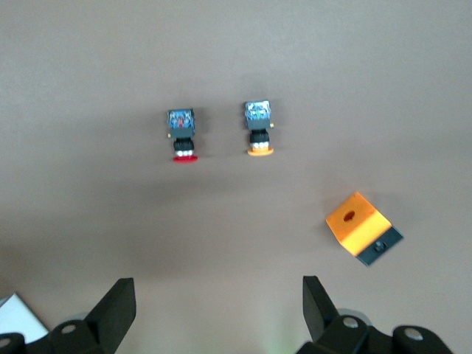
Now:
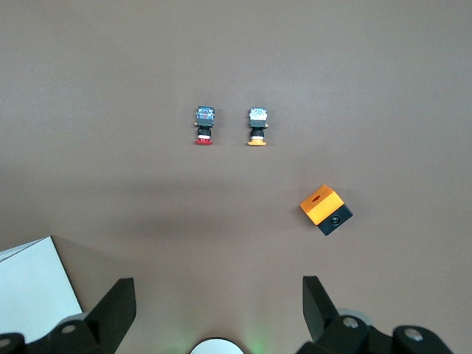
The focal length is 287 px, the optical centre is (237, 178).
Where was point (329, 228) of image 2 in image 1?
[371, 257]
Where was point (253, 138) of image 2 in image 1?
[254, 145]
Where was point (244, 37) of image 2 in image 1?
out of view
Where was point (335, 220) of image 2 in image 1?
[379, 246]
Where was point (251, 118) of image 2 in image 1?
[249, 118]
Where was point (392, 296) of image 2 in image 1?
[446, 309]
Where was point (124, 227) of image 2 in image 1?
[104, 272]
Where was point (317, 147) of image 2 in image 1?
[345, 143]
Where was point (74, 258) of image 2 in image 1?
[53, 312]
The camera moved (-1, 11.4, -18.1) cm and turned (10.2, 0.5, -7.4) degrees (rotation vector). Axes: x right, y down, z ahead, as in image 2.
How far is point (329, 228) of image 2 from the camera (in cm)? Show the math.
Match in image 1: (371, 257)
Lens distortion: small
Without the rotation = (371, 257) rotated by (-10.2, -0.5, 7.4) degrees = (362, 333)
Shift in y = 333 − 228 = 105 px
Pixels from centre = 333 − 178 = 155 px
Depth = (focal length × move down − pixels from centre × move ahead) ÷ shift = (287 × 11.4 − 155 × (-18.1)) ÷ 105 = (3271.8 − (-2805.5)) ÷ 105 = 6077.3 ÷ 105 = 57.9 cm
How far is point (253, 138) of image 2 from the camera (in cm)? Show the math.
Match in image 1: (254, 145)
Lens distortion: small
Without the rotation = (254, 145) rotated by (-10.2, -0.5, 7.4) degrees = (252, 198)
Shift in y = 198 − 138 = 60 px
Pixels from centre = 198 − 178 = 20 px
Depth = (focal length × move down − pixels from centre × move ahead) ÷ shift = (287 × 11.4 − 20 × (-18.1)) ÷ 60 = (3271.8 − (-362)) ÷ 60 = 3633.8 ÷ 60 = 60.6 cm
